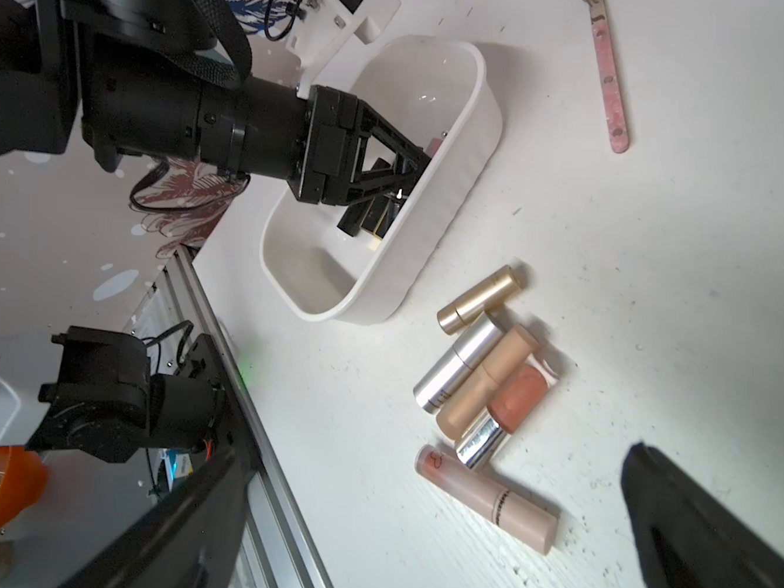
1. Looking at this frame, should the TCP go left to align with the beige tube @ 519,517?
No
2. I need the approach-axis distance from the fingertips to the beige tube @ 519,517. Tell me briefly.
67 mm from the fingertips.
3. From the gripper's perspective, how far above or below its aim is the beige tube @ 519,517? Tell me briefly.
Just 133 mm down.
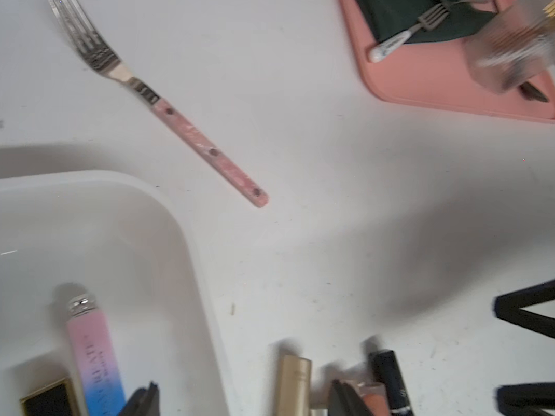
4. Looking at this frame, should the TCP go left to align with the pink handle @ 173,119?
Yes
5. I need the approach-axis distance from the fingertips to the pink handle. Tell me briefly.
211 mm from the fingertips.
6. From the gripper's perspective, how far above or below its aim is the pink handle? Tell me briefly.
Just 18 mm up.
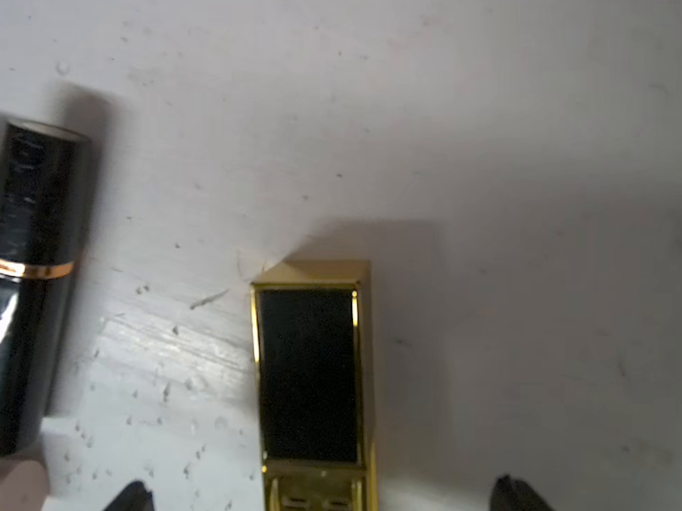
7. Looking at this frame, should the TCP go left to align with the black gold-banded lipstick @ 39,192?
Yes
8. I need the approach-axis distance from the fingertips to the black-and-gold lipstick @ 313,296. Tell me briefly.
17 mm from the fingertips.
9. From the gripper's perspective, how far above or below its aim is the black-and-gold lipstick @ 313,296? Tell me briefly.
Just 36 mm up.
